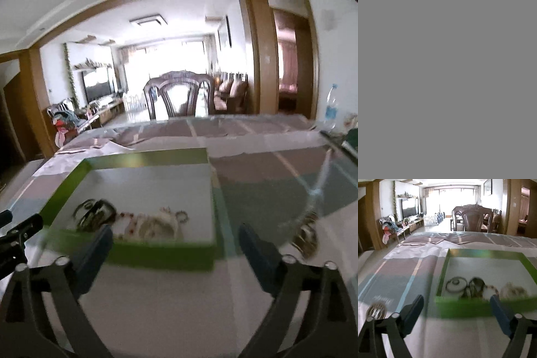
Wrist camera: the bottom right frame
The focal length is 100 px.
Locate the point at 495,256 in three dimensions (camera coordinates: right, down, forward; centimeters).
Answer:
(16.5, -4.4, 31.6)

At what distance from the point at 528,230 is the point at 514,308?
11.555ft

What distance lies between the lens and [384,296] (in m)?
0.264

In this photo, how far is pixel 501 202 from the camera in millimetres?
1992

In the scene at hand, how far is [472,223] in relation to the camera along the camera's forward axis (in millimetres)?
972

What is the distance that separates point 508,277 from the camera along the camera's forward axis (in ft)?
0.946

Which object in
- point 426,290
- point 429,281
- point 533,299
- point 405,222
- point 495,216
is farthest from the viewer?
point 405,222

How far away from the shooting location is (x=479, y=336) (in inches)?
6.41

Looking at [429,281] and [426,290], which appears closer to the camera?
[426,290]

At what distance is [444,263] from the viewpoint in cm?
25.7

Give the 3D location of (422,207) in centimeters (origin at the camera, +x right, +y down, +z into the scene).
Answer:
(-152.6, -354.1, 496.9)

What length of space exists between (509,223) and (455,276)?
2266 millimetres

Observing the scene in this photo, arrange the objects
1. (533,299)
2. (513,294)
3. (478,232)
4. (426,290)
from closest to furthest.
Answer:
1. (533,299)
2. (513,294)
3. (426,290)
4. (478,232)

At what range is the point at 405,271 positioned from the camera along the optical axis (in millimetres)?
363

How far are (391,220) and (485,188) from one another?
164.52 inches

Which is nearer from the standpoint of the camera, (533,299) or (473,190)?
(533,299)

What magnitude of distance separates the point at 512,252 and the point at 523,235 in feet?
12.560

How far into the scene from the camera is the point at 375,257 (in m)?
2.290

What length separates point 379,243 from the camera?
2.539 metres

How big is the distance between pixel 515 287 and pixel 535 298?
3.11 inches

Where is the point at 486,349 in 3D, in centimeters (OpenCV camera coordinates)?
(7.2, 16.0, 13.6)

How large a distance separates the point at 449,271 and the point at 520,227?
4229 millimetres

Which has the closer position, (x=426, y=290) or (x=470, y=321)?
(x=470, y=321)
